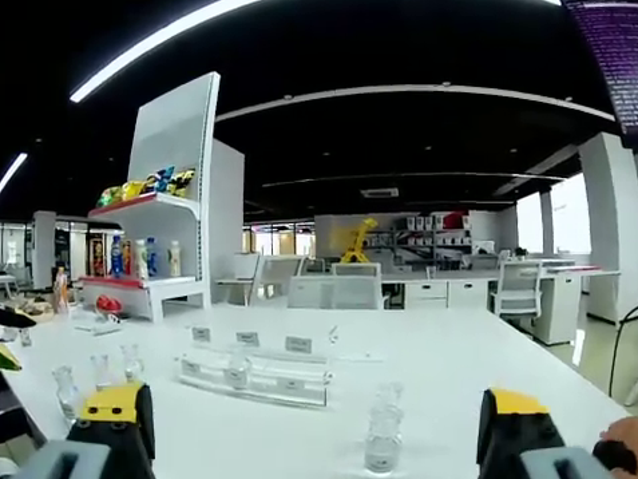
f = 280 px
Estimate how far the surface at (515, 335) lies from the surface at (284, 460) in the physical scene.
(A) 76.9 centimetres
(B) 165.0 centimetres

(A) 76.9 centimetres

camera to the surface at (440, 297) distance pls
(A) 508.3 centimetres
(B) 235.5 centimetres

(B) 235.5 centimetres

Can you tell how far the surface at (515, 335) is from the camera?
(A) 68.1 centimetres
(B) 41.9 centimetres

(A) 68.1 centimetres

